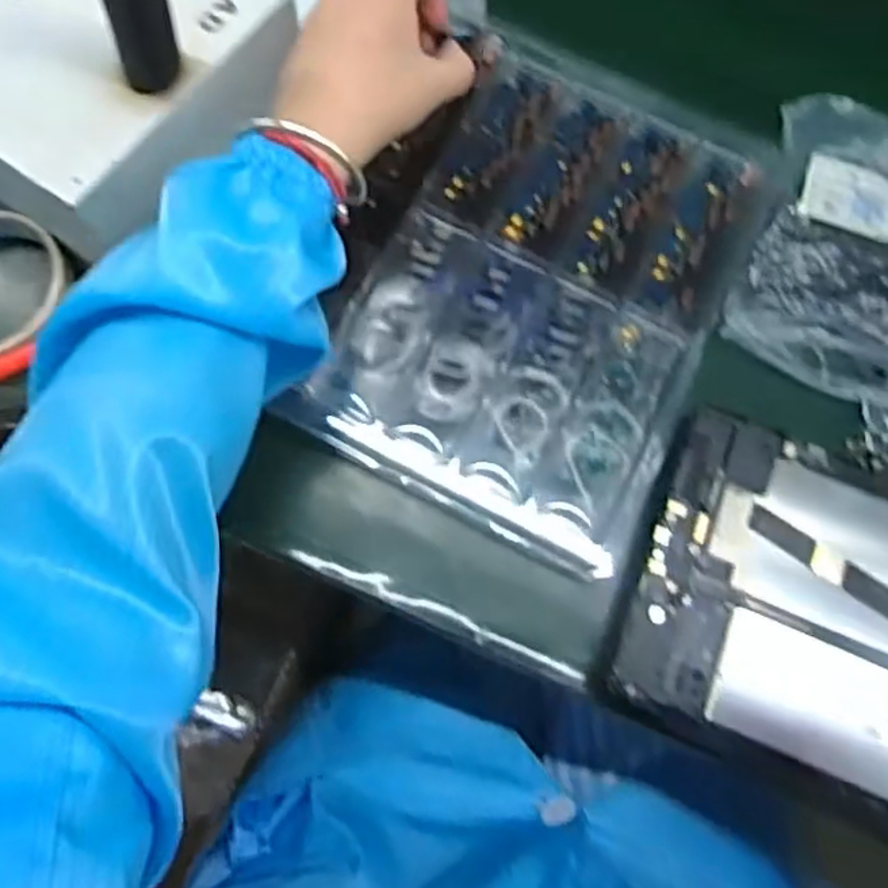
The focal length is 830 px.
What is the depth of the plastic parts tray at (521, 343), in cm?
45.9
